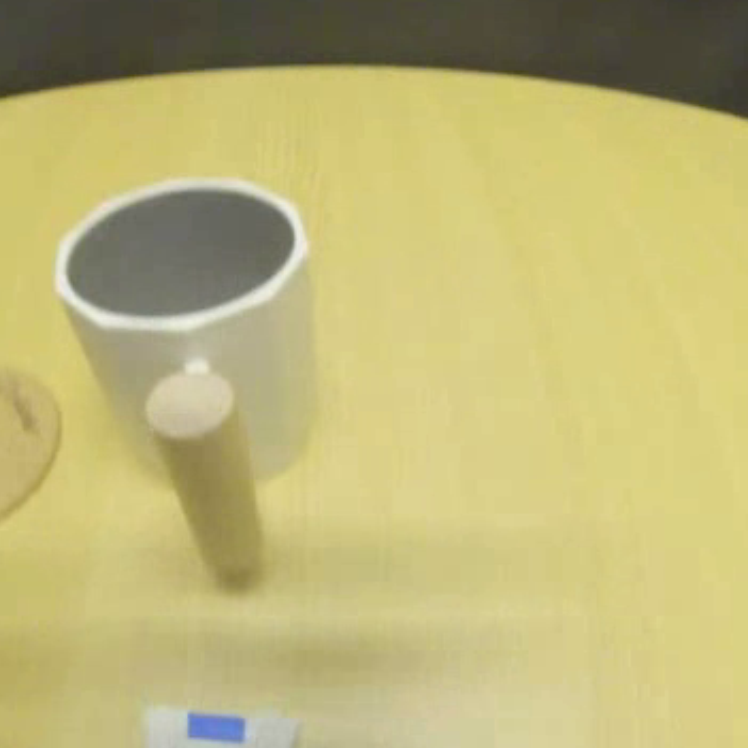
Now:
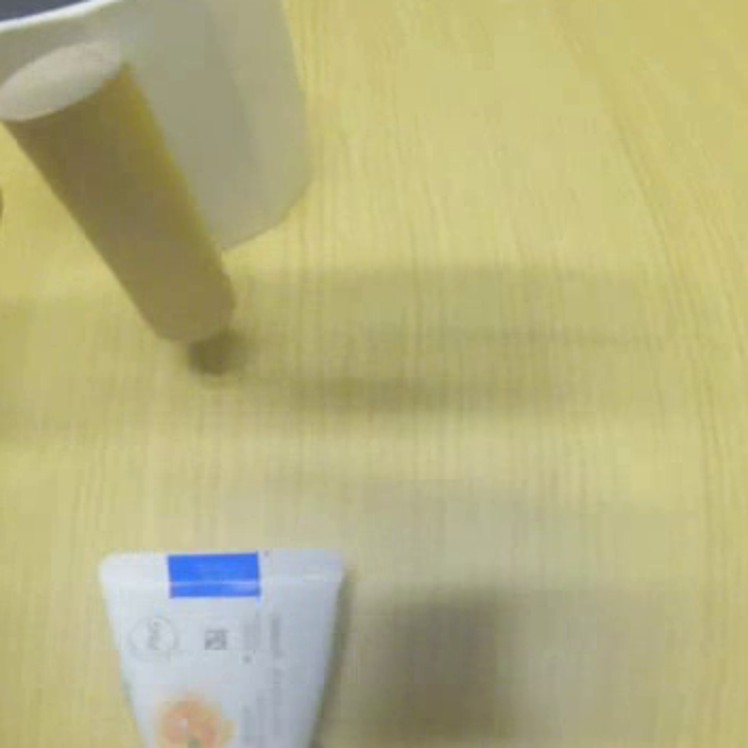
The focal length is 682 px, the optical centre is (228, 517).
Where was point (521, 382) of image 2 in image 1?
[458, 601]
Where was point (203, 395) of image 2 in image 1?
[228, 605]
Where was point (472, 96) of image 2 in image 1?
[438, 360]
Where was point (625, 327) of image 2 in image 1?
[537, 556]
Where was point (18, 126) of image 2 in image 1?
[158, 434]
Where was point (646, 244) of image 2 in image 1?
[560, 487]
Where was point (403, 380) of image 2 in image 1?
[375, 600]
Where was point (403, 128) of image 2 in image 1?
[384, 391]
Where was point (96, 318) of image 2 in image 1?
[146, 538]
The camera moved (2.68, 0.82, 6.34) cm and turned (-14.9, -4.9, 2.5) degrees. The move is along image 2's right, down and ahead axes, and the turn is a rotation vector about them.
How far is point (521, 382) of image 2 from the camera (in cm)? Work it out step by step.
In image 1: (458, 601)
Lens distortion: too large to triangulate
Depth by eye ≈ 14.9 cm
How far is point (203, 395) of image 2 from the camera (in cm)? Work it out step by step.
In image 1: (228, 605)
Lens distortion: too large to triangulate
Depth by eye ≈ 16.7 cm
